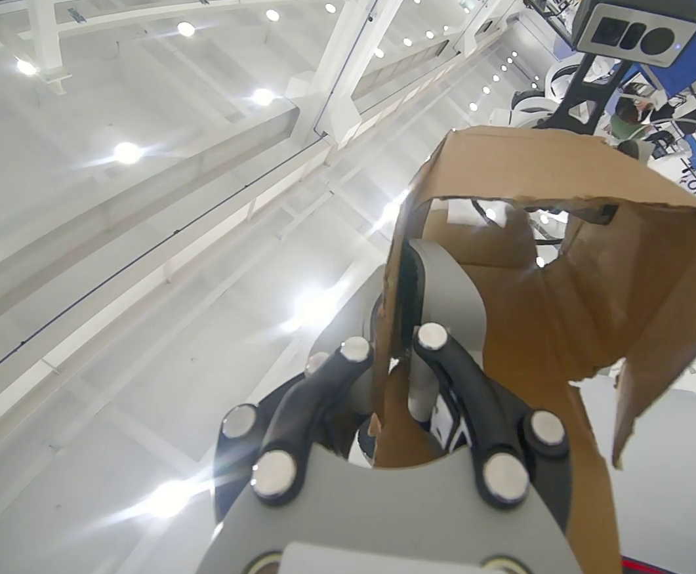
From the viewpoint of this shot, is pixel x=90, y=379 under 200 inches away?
yes
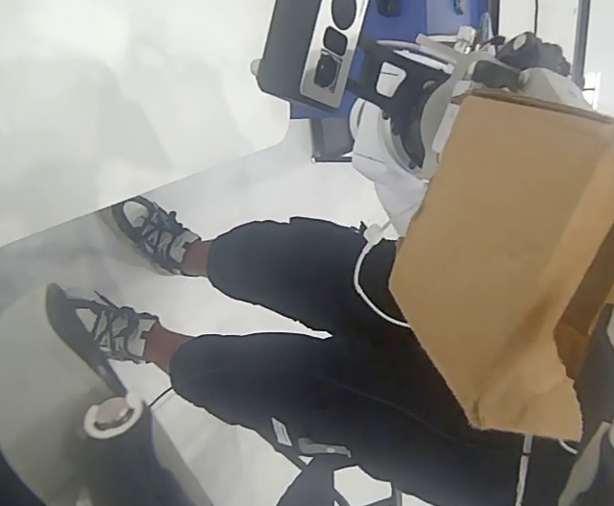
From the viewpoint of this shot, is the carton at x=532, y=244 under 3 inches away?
no
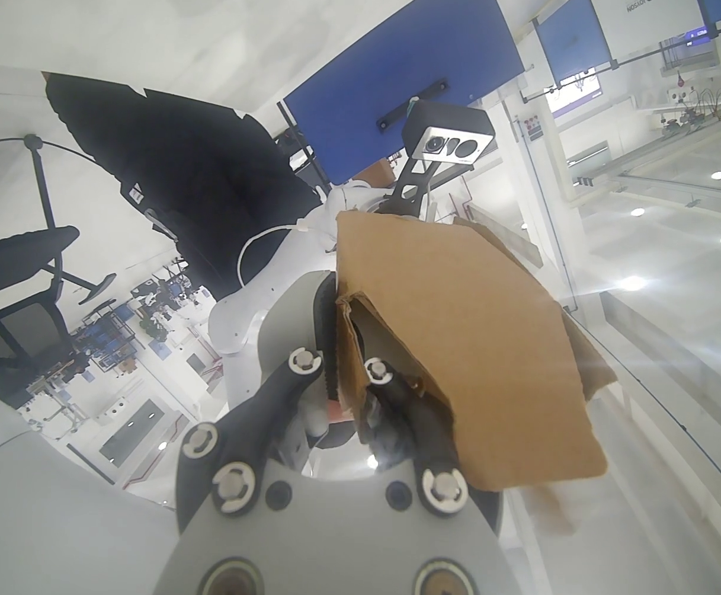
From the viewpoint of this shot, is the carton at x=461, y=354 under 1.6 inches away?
no
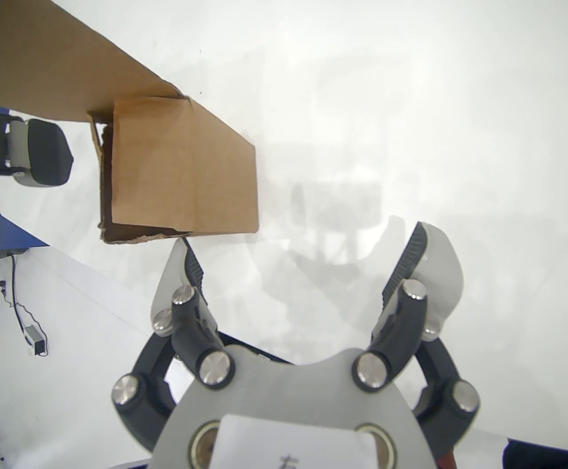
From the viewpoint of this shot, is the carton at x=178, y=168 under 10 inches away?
yes
